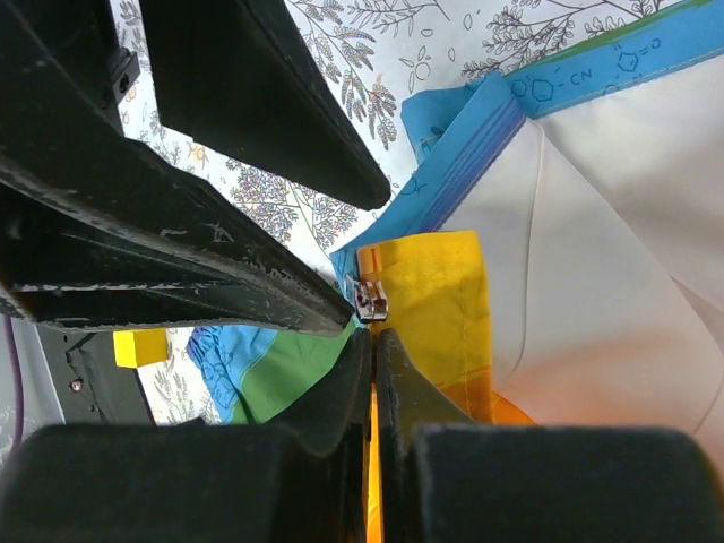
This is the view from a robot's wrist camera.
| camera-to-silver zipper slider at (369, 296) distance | 14.1cm |
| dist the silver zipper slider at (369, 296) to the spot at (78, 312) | 7.6cm |
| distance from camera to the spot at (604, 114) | 19.2cm |
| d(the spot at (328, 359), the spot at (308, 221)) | 7.9cm |
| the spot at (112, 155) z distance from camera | 8.3cm |
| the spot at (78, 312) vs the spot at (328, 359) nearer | the spot at (78, 312) |
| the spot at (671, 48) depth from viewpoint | 17.8cm |
